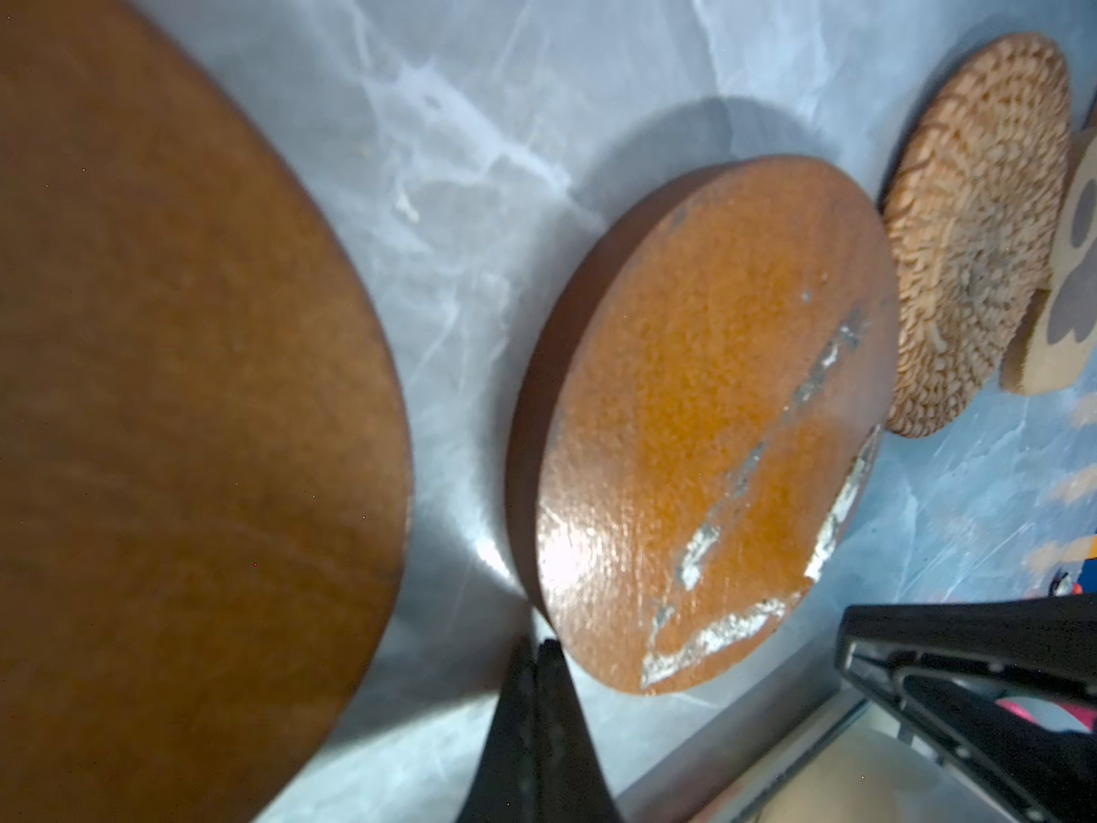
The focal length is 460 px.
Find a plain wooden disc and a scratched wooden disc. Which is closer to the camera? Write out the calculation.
Plain wooden disc: pixel (154, 478), depth ≈ 4.7 cm
Scratched wooden disc: pixel (707, 387), depth ≈ 8.5 cm
Compare the depths: 4.7 < 8.5
Closer to the camera: plain wooden disc
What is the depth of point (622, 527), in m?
0.084
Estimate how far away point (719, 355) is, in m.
0.084
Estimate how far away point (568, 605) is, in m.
0.083
